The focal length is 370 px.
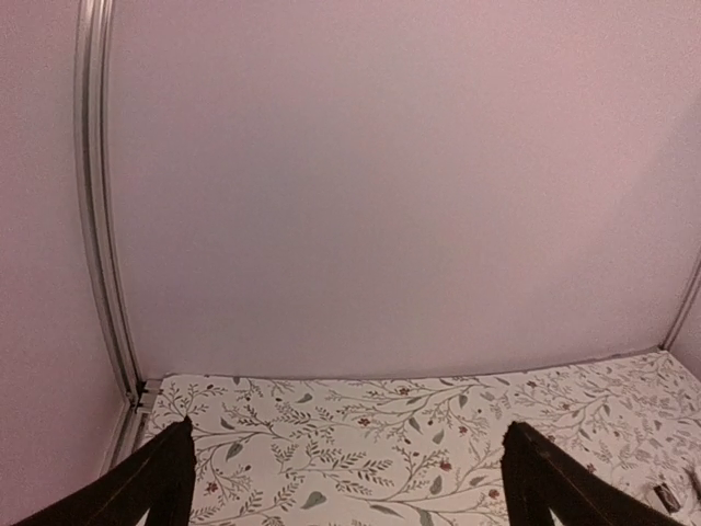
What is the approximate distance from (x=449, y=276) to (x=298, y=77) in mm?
331

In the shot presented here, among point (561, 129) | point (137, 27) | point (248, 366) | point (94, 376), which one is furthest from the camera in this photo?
point (248, 366)

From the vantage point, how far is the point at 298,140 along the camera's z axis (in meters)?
0.410

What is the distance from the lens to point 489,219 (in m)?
0.489

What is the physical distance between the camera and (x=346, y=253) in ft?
1.568

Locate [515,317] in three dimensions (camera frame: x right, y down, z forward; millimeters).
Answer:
(276, 97, 571)

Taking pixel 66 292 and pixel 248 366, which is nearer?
pixel 66 292

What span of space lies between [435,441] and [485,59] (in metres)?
0.500

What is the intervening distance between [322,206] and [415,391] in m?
0.317

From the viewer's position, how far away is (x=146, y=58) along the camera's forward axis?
0.337m

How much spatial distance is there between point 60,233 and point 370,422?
45.5 cm

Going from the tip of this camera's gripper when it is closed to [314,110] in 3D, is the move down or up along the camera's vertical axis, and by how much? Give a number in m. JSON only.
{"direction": "up", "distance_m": 0.219}

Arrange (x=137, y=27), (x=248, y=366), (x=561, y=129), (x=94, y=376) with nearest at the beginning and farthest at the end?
(x=137, y=27) → (x=94, y=376) → (x=561, y=129) → (x=248, y=366)

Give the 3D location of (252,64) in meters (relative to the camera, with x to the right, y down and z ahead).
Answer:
(-0.105, -0.213, 0.364)

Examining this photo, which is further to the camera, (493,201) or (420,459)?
(493,201)

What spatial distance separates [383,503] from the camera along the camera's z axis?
36.5 cm

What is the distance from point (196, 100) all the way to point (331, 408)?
43.4cm

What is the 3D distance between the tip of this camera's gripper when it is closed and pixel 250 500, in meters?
0.353

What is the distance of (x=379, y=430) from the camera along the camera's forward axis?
0.470 meters

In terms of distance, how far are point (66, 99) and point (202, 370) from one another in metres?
0.416

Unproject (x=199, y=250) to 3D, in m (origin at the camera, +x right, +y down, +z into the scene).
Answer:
(-0.185, -0.010, 0.443)

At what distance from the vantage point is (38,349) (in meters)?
0.274

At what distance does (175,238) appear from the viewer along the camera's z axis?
0.431 metres

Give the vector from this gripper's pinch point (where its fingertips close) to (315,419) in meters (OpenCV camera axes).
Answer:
(-0.044, 0.168, 0.385)

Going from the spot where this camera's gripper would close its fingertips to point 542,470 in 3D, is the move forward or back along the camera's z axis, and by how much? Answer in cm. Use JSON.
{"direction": "back", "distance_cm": 2.4}

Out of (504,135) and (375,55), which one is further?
(504,135)

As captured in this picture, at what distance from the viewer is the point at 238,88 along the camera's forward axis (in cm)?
37.3
